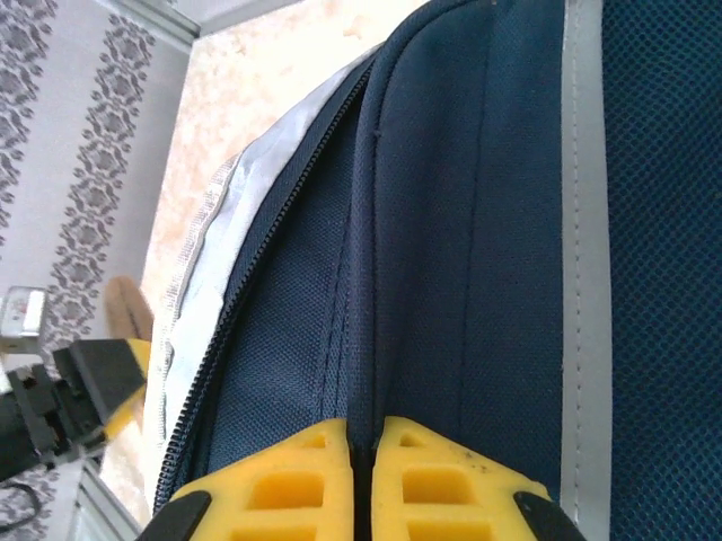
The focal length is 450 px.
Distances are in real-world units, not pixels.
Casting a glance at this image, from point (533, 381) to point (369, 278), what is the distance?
0.055m

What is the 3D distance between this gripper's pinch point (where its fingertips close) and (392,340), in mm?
22

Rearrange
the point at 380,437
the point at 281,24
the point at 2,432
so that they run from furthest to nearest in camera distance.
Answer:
1. the point at 281,24
2. the point at 2,432
3. the point at 380,437

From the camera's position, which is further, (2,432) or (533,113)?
(2,432)

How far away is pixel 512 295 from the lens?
4.62 inches

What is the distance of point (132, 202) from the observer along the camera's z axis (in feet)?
2.353

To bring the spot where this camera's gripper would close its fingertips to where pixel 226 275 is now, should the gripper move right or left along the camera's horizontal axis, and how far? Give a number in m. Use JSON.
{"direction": "left", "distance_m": 0.035}

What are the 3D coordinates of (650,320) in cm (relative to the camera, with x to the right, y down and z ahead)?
(7.6, 1.2, 11.5)

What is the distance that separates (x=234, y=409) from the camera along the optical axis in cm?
11.4

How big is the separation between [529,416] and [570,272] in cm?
4.0

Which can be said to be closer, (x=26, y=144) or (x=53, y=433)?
(x=53, y=433)

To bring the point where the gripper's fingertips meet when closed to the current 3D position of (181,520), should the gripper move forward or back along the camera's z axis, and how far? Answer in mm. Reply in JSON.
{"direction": "back", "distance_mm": 36}

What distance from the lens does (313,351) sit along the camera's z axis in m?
0.110

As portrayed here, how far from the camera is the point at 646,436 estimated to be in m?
0.109

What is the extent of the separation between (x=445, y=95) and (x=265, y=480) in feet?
0.335

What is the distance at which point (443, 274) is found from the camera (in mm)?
114

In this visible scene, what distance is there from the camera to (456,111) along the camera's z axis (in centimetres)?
12.2

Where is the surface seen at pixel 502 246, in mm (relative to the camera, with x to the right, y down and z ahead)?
(38, -8, 120)

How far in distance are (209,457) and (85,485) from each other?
2.580ft

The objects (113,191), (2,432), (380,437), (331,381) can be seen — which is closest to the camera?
(380,437)

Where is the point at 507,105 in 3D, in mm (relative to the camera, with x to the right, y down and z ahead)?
(43, -50, 130)

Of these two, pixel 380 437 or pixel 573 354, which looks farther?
pixel 573 354

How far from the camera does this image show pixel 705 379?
108 millimetres

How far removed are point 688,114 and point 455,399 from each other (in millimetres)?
101

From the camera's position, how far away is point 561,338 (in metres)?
0.118

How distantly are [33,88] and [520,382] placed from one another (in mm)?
746

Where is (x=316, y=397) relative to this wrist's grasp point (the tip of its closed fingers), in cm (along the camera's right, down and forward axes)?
(-1.1, -0.6, 1.3)
